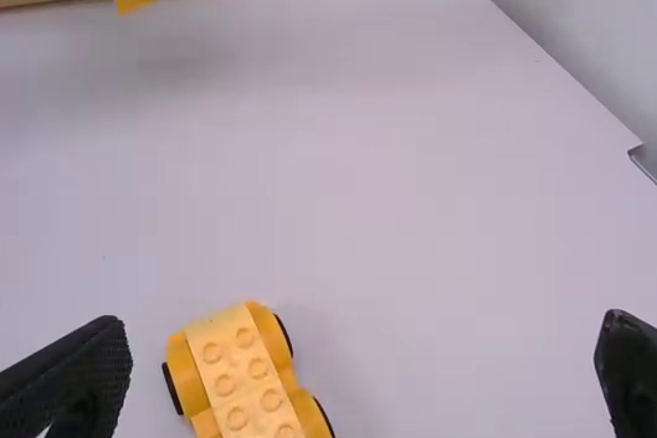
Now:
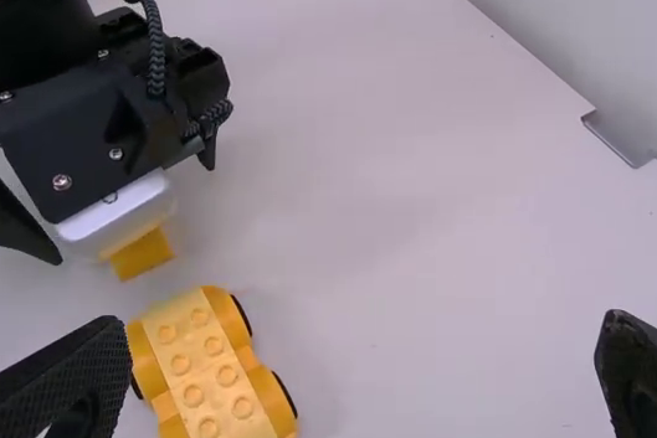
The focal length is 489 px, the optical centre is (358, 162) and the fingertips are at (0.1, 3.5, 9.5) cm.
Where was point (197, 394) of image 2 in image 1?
[241, 418]
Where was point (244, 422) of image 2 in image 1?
out of view
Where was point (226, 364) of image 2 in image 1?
[270, 388]
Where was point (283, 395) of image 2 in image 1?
[324, 422]
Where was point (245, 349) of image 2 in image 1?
[287, 371]
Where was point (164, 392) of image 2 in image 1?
[205, 411]
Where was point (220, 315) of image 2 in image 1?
[264, 336]
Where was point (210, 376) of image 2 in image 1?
[254, 400]
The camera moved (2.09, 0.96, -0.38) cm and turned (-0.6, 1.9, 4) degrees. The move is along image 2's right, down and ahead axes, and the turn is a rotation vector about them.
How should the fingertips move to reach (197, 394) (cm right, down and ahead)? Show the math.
Same point in image 1: (241, 418)
Lens distortion: small
Without the rotation = (241, 418) rotated by (0.6, -1.9, -4) degrees = (243, 422)
Disparity in x = 243 - 197 = 46 px
Pixels from centre = 243 - 358 = -115 px
Depth = (focal length * move right - pixels from centre * move ahead) / disparity = (489 * 2.09 - (-115) * (-0.38)) / 46 = (1022.01 - 43.7) / 46 = 978.31 / 46 = 21.3 cm
Right of the camera = (x - centre x) * depth / focal length = (197 - 358) * 21.3 / 489 = -7.0 cm
Down from the camera = (y - centre y) * depth / focal length = (394 - 162) * 21.3 / 489 = 10.1 cm
From the fingertips = (right, down, depth) - fingertips = (-7.0, 10.1, 21.3) - (0.1, 3.5, 9.5) = (-7.1, 6.6, 11.8) cm
Is that point where the fingertips would close? no
